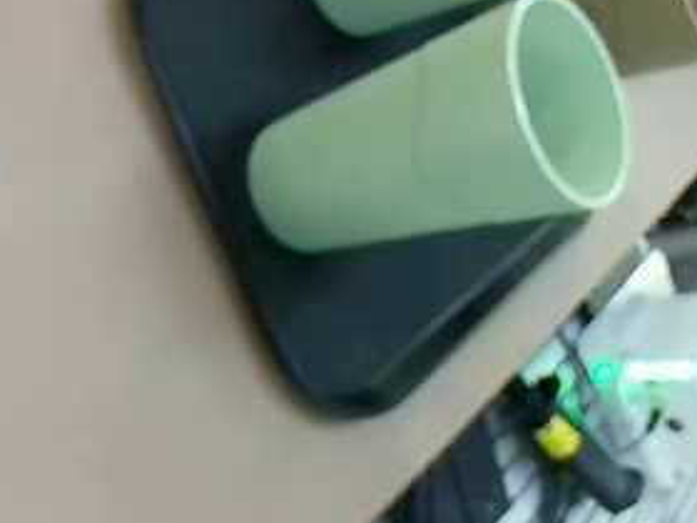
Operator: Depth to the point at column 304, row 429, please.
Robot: I'd estimate 16.8 inches.
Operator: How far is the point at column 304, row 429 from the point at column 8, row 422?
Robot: Just about 5.9 inches.
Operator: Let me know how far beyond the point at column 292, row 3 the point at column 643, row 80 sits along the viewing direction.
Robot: Around 11.8 inches deeper.
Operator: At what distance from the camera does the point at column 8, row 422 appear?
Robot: I'd say 12.7 inches.
